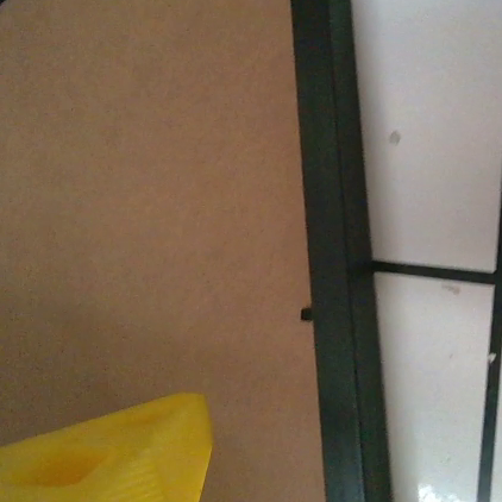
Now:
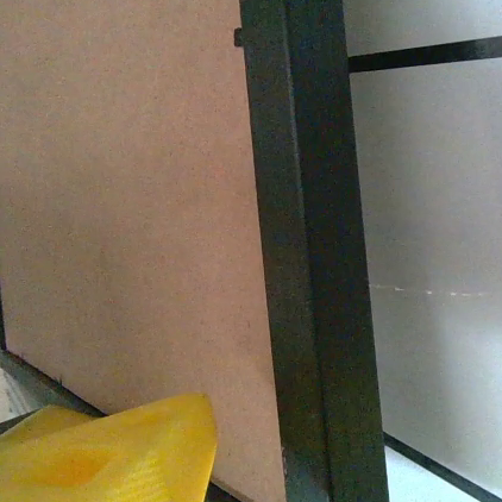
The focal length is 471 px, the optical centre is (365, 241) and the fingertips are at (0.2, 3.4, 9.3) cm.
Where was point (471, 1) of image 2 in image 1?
[398, 241]
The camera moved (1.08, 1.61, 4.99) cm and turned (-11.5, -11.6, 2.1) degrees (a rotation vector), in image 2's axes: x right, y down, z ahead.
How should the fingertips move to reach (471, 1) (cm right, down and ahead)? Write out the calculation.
In image 1: (398, 241)
Lens distortion: small
Without the rotation = (398, 241) rotated by (11.5, 11.6, -2.1) degrees = (497, 140)
Parallax in y = 140 - 1 = 139 px
Pixels from centre = 140 - 241 = -101 px
Depth = (focal length * move down - pixels from centre * move ahead) / parallax = (471 * 1.61 - (-101) * 4.99) / 139 = (758.31 - (-503.99)) / 139 = 1262.3 / 139 = 9.1 cm
Right of the camera = (x - centre x) * depth / focal length = (471 - 365) * 9.1 / 471 = 2.0 cm
Down from the camera = (y - centre y) * depth / focal length = (1 - 241) * 9.1 / 471 = -4.6 cm
Offset = (right, down, depth) - fingertips = (2.0, -4.6, 9.1) - (0.2, 3.4, 9.3) = (1.8, -8.0, -0.2) cm
Between the fingers? no
